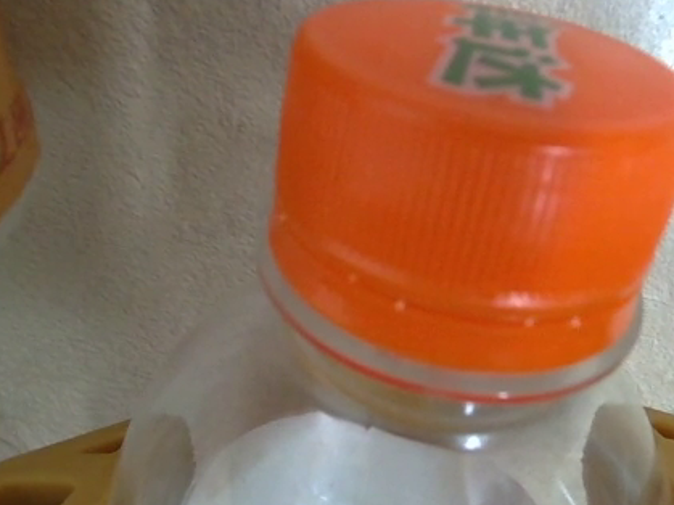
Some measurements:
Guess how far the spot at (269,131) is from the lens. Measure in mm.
83 mm
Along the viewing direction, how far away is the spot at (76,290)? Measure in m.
0.103 m
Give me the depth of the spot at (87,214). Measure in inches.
3.7 in
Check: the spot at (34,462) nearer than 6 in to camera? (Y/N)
Y
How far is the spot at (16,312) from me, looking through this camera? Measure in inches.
4.2 in
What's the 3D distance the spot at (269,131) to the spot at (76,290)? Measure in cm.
4.4 cm
